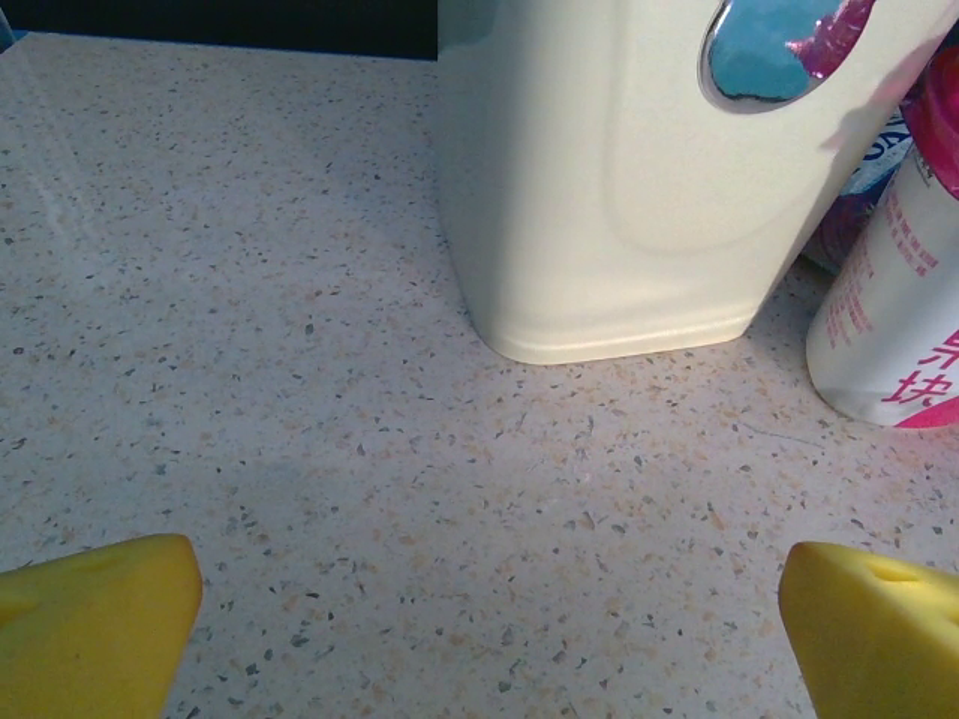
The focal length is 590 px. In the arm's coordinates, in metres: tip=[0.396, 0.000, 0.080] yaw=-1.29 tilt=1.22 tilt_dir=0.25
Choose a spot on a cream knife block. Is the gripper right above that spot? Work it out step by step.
Cream knife block: at (600, 195)
Where the gripper would land: (462, 687)
Error right in the picture: about 0.029 m
Error up in the picture: about 0.101 m
Picture right, in the arm's axes = (cos(yaw), sin(yaw)) = (cos(-1.29), sin(-1.29)) = (0.277, -0.961)
Picture up, in the arm's axes = (-sin(yaw), cos(yaw)) = (0.961, 0.277)
Move = error right * picture right + error up * picture up = 0.029 * (0.277, -0.961) + 0.101 * (0.961, 0.277) = (0.105, 0.000) m
Goal = tip + move = (0.396, 0.000) + (0.105, 0.000) = (0.501, 0.000) m
Distance to move = sqrt(0.105^2 + 0.000^2) = 0.105 m
Lined up (within 0.02 m)? 0.105 >= 0.02, so no
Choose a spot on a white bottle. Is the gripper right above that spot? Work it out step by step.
White bottle: at (892, 315)
Where the gripper would land: (462, 687)
Error right in the picture: about 0.119 m
Error up in the picture: about 0.087 m
Picture right, in the arm's axes = (cos(yaw), sin(yaw)) = (cos(-1.29), sin(-1.29)) = (0.277, -0.961)
Picture up, in the arm's axes = (-sin(yaw), cos(yaw)) = (0.961, 0.277)
Move = error right * picture right + error up * picture up = 0.119 * (0.277, -0.961) + 0.087 * (0.961, 0.277) = (0.117, -0.090) m
Goal = tip + move = (0.396, 0.000) + (0.117, -0.090) = (0.513, -0.090) m
Distance to move = sqrt(0.117^2 + (-0.090)^2) = 0.148 m
Lined up (within 0.02 m)? 0.148 >= 0.02, so no
